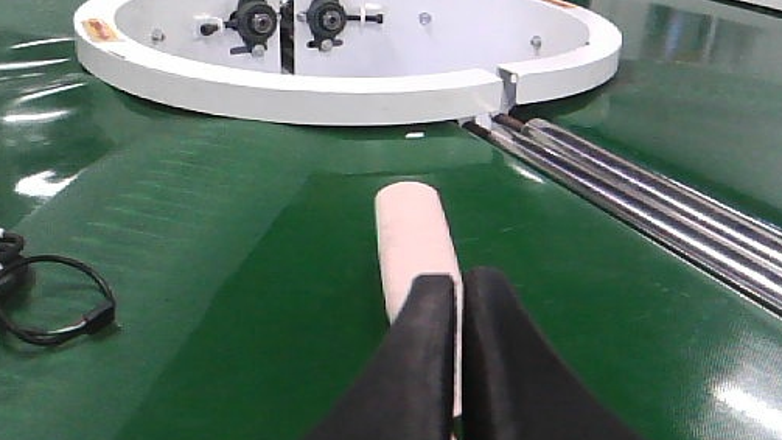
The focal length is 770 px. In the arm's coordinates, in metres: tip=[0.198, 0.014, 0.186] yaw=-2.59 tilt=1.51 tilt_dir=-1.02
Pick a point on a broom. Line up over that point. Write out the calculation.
Broom: at (415, 230)
Where the gripper would land: below the picture
Error right in the picture ≈ -0.007 m
Error up in the picture ≈ 0.248 m
Picture right, in the arm's axes = (cos(yaw), sin(yaw)) = (cos(-2.59), sin(-2.59)) = (-0.852, -0.524)
Picture up, in the arm's axes = (-sin(yaw), cos(yaw)) = (0.524, -0.852)
Move = error right × picture right + error up × picture up = -0.007 × (-0.852, -0.524) + 0.248 × (0.524, -0.852) = (0.136, -0.208) m
New position = tip + move = (0.198, 0.014) + (0.136, -0.208) = (0.334, -0.194) m
Length of the move = √(0.136² + (-0.208)²) = 0.249 m
Already lined up (within 0.02 m)? 0.249 ≥ 0.02, so no
